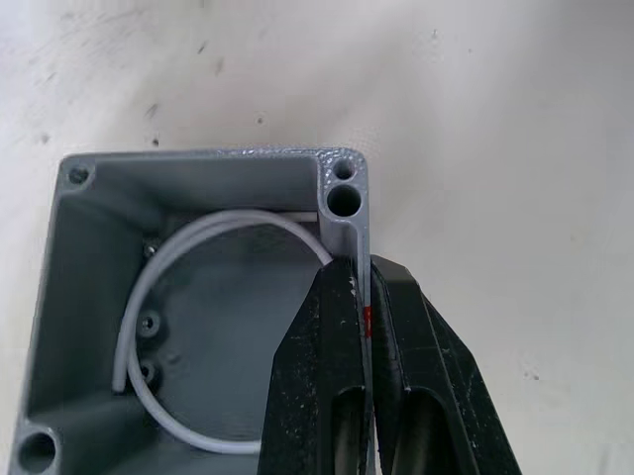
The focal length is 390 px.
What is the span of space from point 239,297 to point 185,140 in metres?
0.06

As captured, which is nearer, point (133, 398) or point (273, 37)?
point (133, 398)

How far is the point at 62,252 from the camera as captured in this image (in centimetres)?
9.0

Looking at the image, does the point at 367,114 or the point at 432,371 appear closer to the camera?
the point at 432,371

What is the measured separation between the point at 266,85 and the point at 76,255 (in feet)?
0.26

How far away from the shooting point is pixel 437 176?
11.9 centimetres

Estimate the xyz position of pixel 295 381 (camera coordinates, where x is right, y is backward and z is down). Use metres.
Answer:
(-0.004, -0.061, 0.023)

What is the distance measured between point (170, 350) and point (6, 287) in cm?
6.2

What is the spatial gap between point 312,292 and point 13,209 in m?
0.12

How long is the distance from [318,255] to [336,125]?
46 millimetres

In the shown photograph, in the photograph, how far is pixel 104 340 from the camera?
0.328 feet

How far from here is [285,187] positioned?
0.322 feet

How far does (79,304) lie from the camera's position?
0.306 ft

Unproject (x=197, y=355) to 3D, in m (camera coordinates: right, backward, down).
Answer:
(-0.034, -0.109, 0.034)

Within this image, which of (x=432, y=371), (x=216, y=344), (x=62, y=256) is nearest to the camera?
(x=432, y=371)

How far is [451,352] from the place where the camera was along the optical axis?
2.60 inches

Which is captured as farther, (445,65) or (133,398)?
(445,65)

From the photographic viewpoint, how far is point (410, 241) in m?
0.12

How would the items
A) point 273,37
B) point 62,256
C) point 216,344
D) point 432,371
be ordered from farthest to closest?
point 273,37, point 216,344, point 62,256, point 432,371

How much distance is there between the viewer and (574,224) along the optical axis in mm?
112

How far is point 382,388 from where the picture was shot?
67 millimetres

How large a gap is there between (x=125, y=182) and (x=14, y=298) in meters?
0.06

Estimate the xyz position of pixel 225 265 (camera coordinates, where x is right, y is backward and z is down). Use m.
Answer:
(-0.027, -0.114, 0.009)
